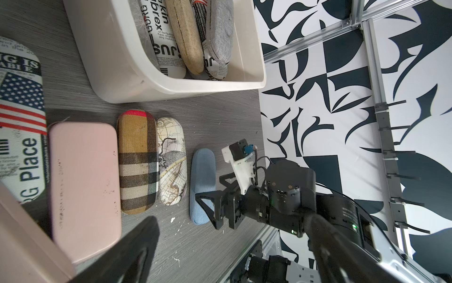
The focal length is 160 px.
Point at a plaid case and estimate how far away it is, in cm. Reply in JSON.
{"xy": [137, 144], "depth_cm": 24.7}
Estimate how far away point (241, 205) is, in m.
0.303
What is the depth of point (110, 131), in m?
0.227
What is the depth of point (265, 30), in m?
0.662
